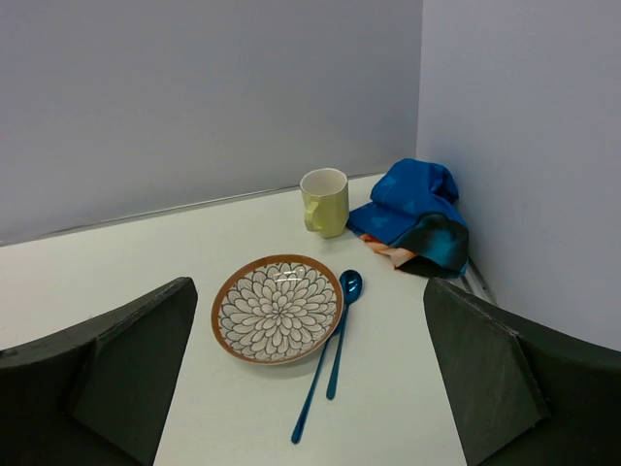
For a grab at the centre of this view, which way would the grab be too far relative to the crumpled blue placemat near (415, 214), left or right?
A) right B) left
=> B)
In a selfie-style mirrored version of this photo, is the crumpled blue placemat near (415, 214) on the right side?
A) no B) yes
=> A)
